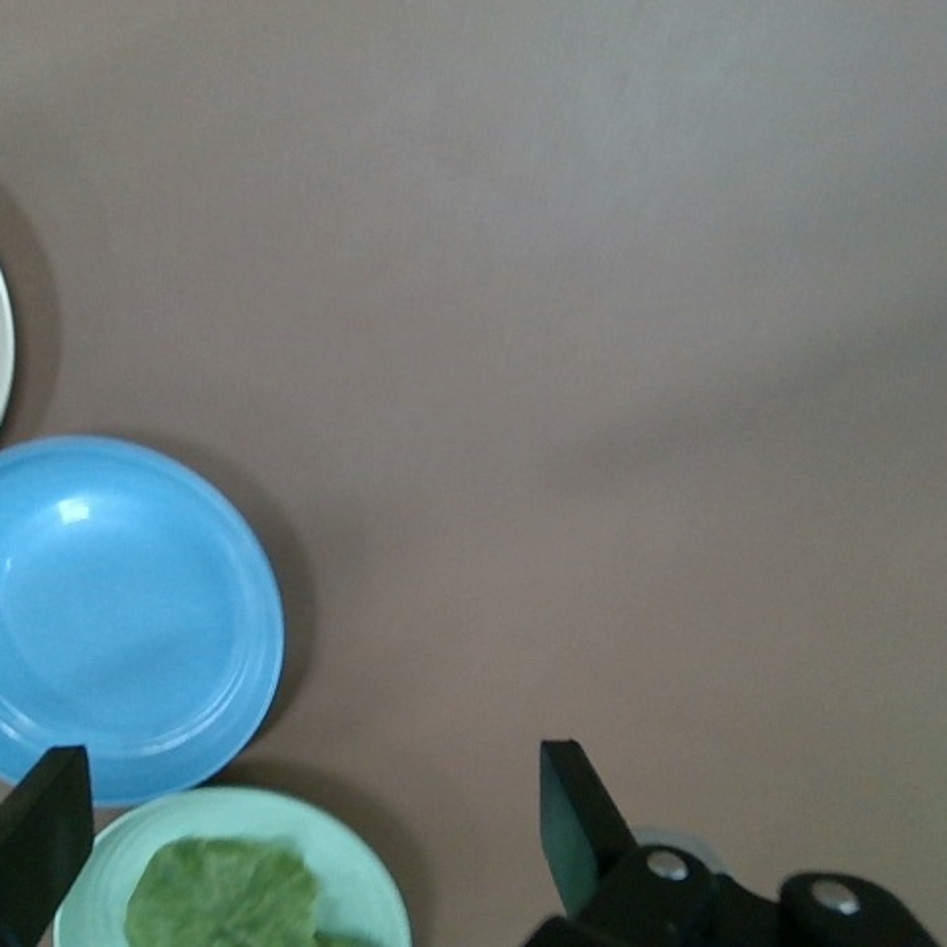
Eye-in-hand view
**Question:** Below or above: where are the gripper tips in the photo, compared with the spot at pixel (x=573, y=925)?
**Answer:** above

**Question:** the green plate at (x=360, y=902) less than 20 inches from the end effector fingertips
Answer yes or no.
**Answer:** yes

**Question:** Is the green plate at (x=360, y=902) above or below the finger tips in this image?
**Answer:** below

